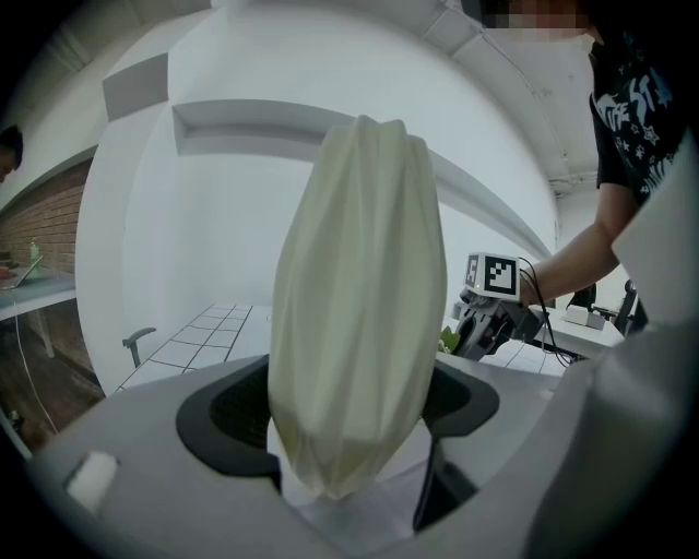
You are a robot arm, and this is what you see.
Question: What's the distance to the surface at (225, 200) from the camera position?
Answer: about 50.5 cm

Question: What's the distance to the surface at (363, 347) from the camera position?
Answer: about 6.7 cm

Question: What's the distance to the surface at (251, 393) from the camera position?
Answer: about 7.5 cm

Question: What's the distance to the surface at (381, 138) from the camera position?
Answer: about 6.8 cm

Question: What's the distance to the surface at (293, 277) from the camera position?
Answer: about 7.3 cm

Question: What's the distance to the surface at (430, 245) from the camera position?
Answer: about 7.0 cm

